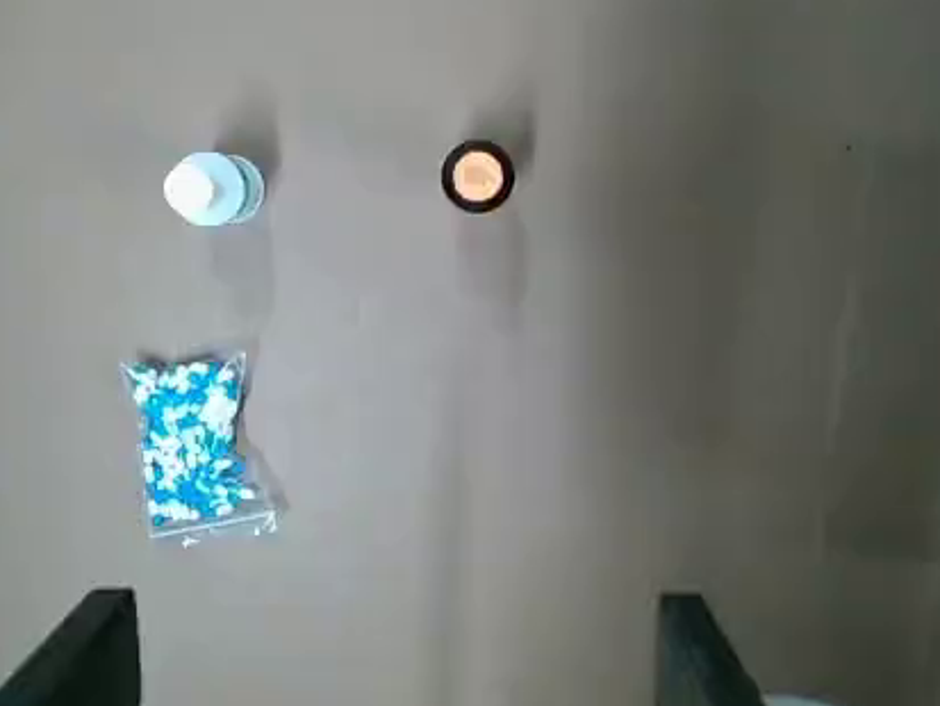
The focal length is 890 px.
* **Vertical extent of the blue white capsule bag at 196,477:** 0.7 inches.
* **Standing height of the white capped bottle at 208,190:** 3.9 inches.
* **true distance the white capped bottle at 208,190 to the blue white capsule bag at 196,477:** 8.8 inches.
